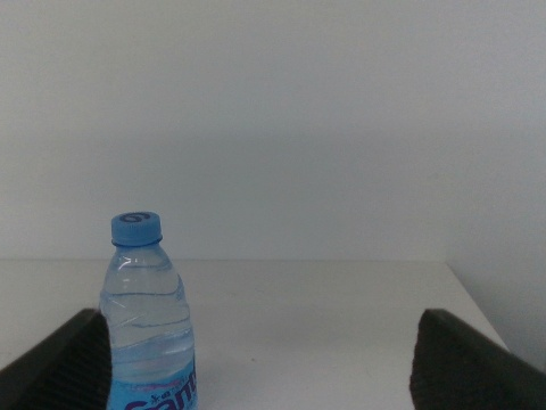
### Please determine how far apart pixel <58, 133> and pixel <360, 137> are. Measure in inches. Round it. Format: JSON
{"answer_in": 15}

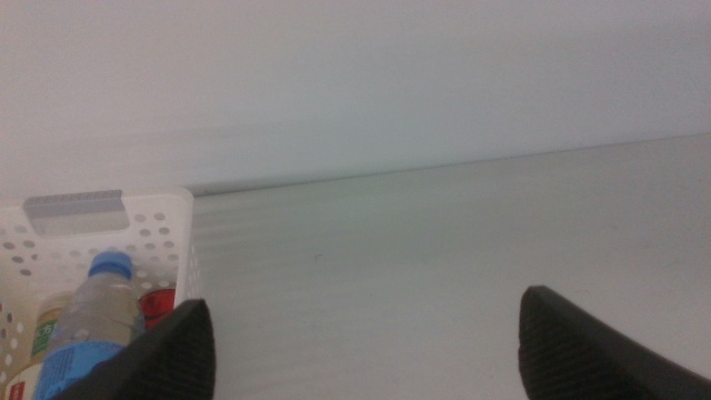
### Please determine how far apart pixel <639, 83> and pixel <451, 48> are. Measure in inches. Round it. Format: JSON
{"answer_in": 10}

